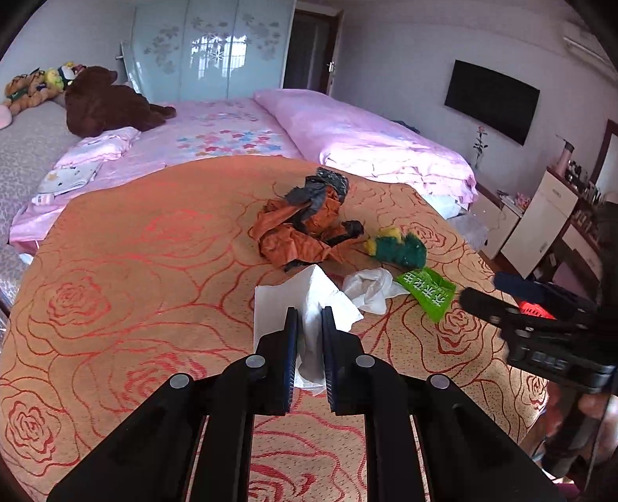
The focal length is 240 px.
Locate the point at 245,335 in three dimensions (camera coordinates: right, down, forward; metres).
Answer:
(-0.045, 0.059, 0.160)

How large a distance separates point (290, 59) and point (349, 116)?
9.730 ft

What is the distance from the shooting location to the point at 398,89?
2295mm

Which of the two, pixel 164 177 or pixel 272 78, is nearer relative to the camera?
pixel 164 177

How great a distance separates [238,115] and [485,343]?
4.970 feet

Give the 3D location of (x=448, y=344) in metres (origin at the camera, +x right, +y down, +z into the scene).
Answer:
(0.125, 0.083, 0.180)

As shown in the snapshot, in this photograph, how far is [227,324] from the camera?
6.44 inches

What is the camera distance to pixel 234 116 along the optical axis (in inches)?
47.90

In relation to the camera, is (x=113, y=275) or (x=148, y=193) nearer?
(x=113, y=275)

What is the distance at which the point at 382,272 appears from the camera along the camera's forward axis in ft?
0.636

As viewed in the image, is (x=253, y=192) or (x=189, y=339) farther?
(x=253, y=192)

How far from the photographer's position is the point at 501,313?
0.379ft

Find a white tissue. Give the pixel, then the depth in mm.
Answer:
[307, 293], 114 mm

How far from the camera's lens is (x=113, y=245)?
0.192 meters

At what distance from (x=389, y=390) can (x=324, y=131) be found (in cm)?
78.2

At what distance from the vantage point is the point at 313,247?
7.65 inches

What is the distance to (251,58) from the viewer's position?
8.155 ft

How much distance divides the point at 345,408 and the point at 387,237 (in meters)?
0.195
